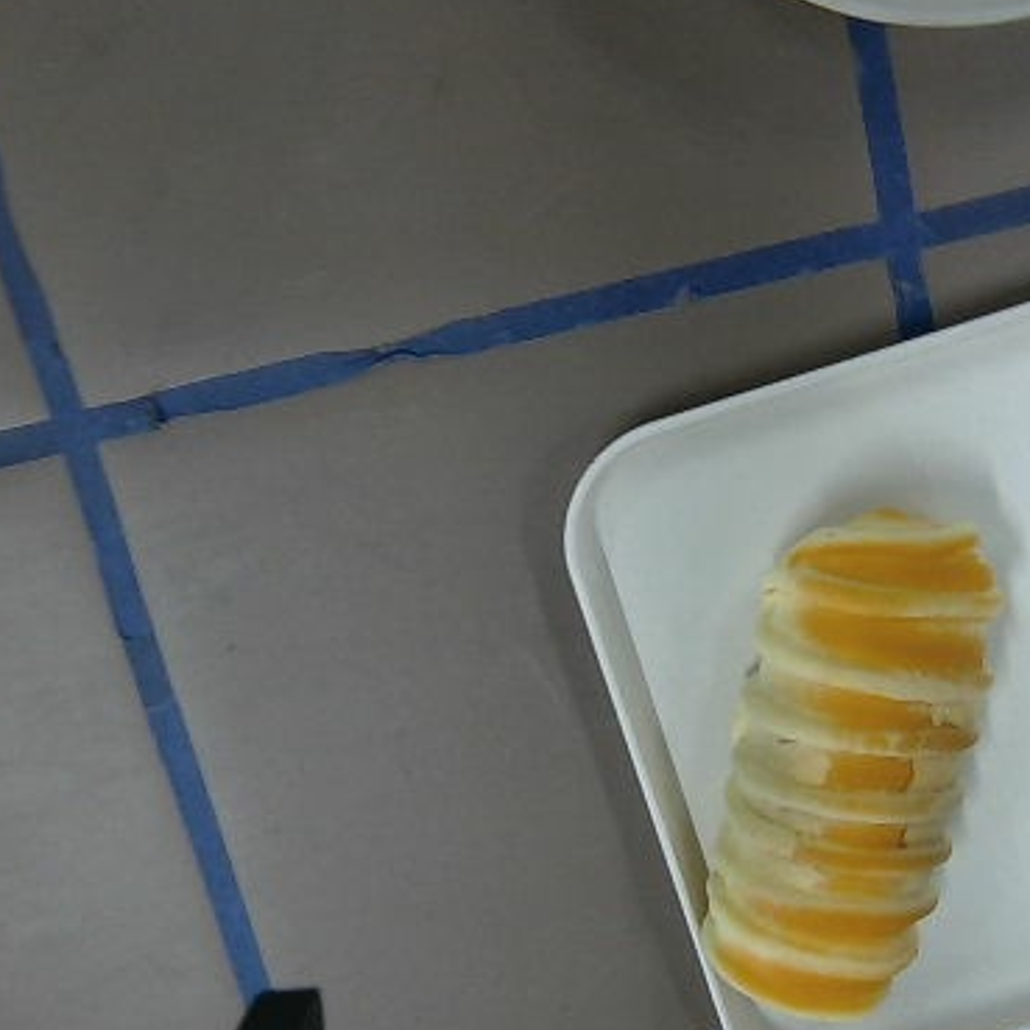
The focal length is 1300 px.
Confirm or deny: the bread is wider than 100 millimeters. No.
How long is the bread from one end to the other in millimetres? No need to be exact. About 146 millimeters, I think.
How far from the camera would you say the bread is in millimetres? No need to be exact. About 345 millimeters from the camera.
